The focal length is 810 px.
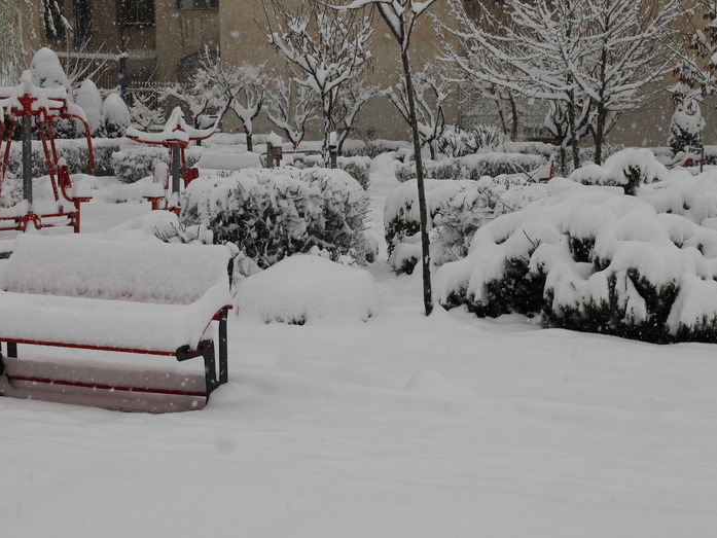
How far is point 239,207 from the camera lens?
25.3 feet

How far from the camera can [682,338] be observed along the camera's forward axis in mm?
6382

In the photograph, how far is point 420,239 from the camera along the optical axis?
30.5ft

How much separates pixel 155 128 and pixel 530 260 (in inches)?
1260

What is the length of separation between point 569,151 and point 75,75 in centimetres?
1826

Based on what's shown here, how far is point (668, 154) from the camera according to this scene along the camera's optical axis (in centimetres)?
2537

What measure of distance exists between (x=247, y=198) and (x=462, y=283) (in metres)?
2.18

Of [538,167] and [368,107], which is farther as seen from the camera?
[368,107]

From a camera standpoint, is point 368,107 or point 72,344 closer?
point 72,344

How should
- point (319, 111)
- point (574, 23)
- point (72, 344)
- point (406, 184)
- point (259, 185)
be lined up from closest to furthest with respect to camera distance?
point (72, 344) < point (259, 185) < point (406, 184) < point (574, 23) < point (319, 111)

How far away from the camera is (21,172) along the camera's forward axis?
19.4m

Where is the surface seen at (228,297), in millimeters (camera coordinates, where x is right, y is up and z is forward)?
(-765, -170, 4785)

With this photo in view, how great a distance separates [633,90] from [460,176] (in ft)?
15.9

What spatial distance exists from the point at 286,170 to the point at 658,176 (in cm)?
389

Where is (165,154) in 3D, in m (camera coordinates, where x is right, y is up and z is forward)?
(-5.17, 3.05, 21.66)

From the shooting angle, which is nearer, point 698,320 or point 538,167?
point 698,320

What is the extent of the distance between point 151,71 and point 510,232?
1457 inches

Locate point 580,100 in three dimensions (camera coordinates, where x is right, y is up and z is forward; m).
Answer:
(5.13, 3.89, 18.76)

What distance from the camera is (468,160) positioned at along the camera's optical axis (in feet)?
65.8

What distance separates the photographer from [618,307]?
252 inches

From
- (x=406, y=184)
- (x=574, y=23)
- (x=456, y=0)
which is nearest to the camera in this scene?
(x=406, y=184)

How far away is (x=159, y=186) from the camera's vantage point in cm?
1152

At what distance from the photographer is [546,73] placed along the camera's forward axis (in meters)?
15.0
